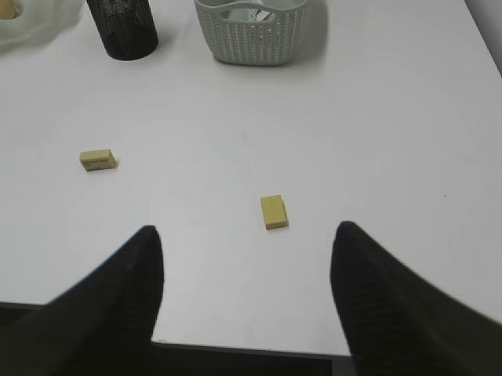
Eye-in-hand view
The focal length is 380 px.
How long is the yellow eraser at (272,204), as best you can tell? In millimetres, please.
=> 33
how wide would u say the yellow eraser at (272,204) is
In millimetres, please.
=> 21
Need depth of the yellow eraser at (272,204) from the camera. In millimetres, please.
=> 378
